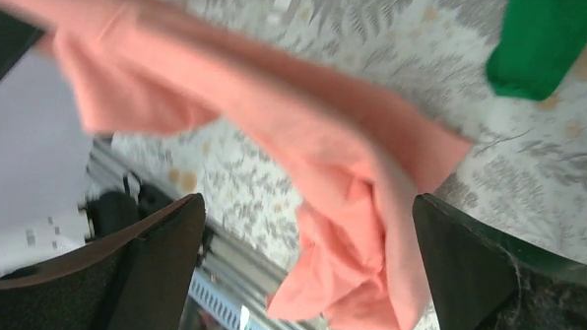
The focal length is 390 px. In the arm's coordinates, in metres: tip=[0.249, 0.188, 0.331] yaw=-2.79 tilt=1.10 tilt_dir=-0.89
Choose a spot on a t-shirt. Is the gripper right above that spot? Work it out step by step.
T-shirt: pixel (337, 157)
Going straight down, the gripper lands at: (470, 200)
Offset right in the picture ≈ -0.056 m
Offset up in the picture ≈ 0.032 m
Picture right, in the arm's axes = (cos(yaw), sin(yaw)) = (cos(-2.79), sin(-2.79)) = (-0.939, -0.344)
Picture up, in the arm's axes = (-sin(yaw), cos(yaw)) = (0.344, -0.939)
Move = offset right * picture right + offset up * picture up = -0.056 * (-0.939, -0.344) + 0.032 * (0.344, -0.939) = (0.064, -0.011) m
Goal = tip + move = (0.249, 0.188) + (0.064, -0.011) = (0.313, 0.177) m
Length of the move = sqrt(0.064^2 + (-0.011)^2) = 0.065 m
Lined up (within 0.02 m)? 0.065 >= 0.02, so no
